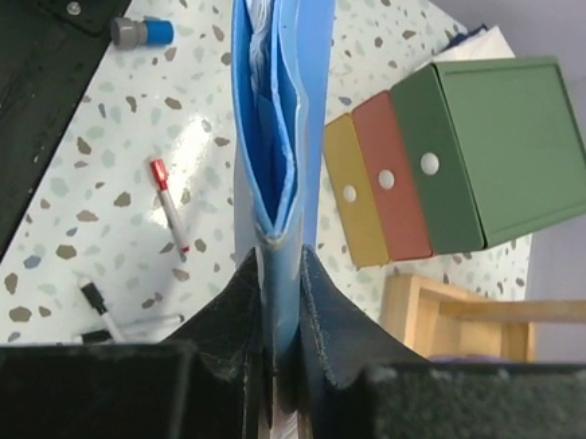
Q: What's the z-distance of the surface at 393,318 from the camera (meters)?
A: Somewhere near 0.674 meters.
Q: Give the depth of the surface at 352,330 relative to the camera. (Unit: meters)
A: Somewhere near 0.087 meters.
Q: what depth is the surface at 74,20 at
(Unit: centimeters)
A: Depth: 55.2 centimeters.
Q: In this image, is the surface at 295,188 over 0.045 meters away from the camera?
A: Yes
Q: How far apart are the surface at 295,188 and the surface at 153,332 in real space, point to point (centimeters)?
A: I'd say 49.8 centimeters.
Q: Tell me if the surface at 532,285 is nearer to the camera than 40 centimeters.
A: No
